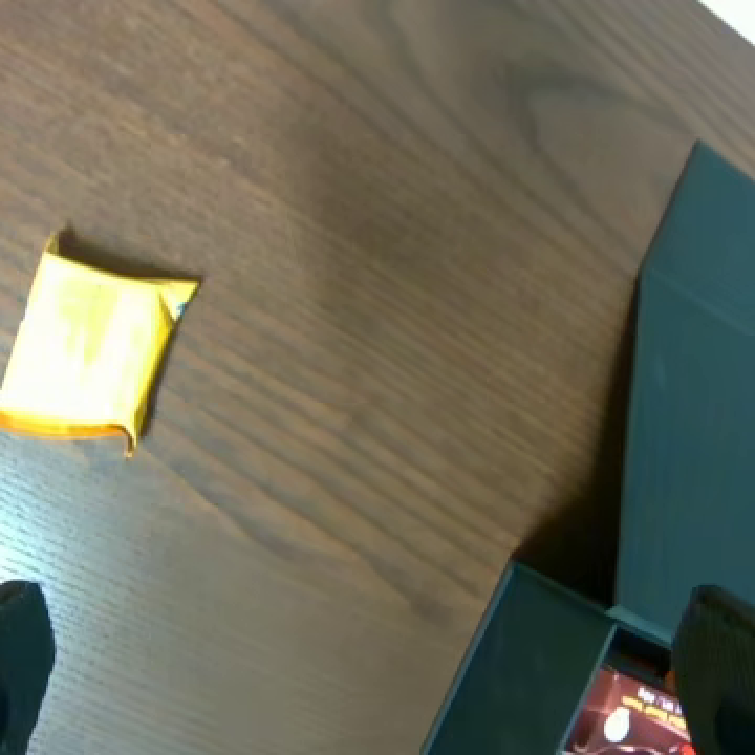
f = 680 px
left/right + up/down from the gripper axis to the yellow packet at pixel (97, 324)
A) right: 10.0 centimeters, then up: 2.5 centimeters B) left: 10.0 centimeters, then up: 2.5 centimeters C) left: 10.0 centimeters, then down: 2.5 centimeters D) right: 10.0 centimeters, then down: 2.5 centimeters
C) left: 10.0 centimeters, then down: 2.5 centimeters
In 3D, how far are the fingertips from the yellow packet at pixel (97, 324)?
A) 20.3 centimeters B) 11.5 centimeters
A) 20.3 centimeters
